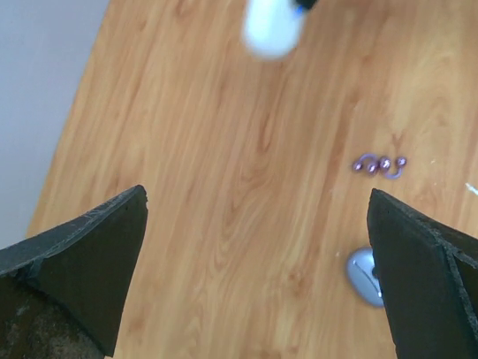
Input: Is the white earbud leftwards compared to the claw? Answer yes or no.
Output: no
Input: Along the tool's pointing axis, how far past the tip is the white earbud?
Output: About 13.4 centimetres.
